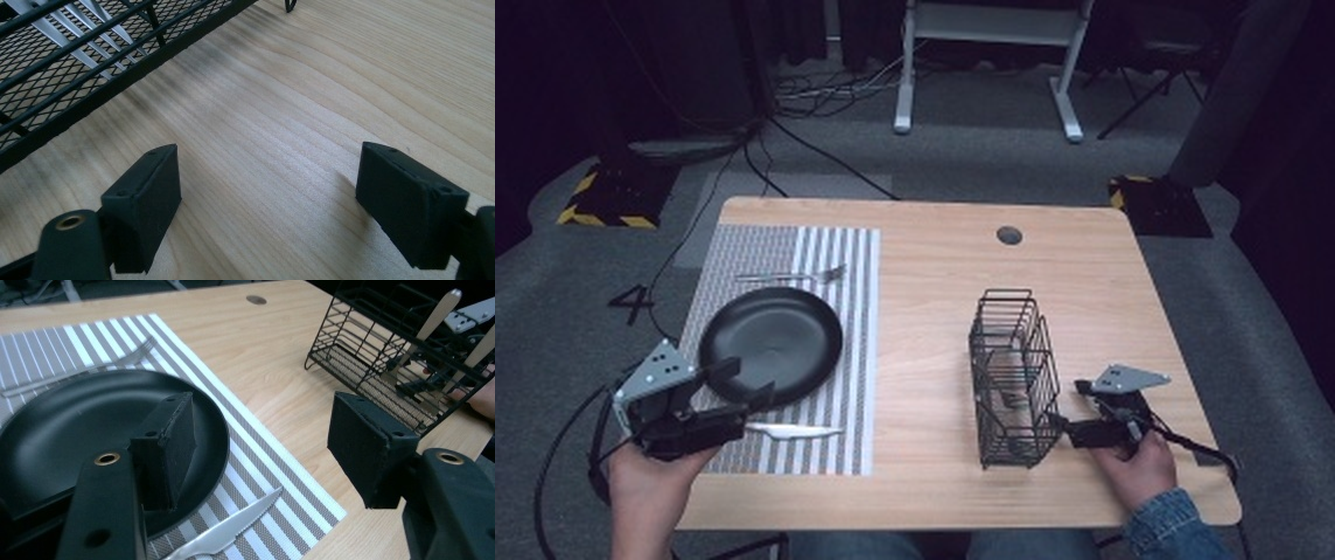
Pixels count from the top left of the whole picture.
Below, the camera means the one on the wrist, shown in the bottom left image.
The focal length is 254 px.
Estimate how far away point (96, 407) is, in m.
0.294
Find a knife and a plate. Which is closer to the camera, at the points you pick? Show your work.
Knife: pixel (228, 527), depth: about 22.6 cm
Plate: pixel (75, 424), depth: about 27.3 cm
Depths: 22.6 < 27.3
Answer: knife
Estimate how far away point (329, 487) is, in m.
0.286
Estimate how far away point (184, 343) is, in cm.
42.2
